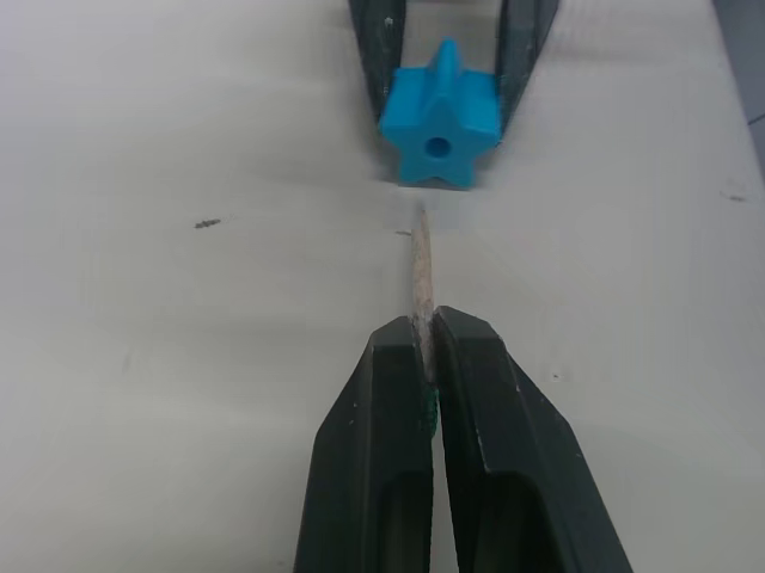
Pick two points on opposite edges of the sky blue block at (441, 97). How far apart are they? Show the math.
True span ~ 4.0 cm
Edges: (435, 177), (447, 39)
Span in the image = sqrt((447 - 435)**2 + (177 - 39)**2) = 139 px
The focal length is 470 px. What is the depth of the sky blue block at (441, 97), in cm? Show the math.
Distance from the camera = focal length * true span / span in the image = 470 * 4.0 / 139 = 13.5 cm
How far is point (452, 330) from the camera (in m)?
0.083
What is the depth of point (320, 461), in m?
0.064
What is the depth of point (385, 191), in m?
0.142
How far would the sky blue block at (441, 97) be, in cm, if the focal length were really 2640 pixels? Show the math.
Distance from the camera = focal length * true span / span in the image = 2640 * 4.0 / 139 = 76.0 cm
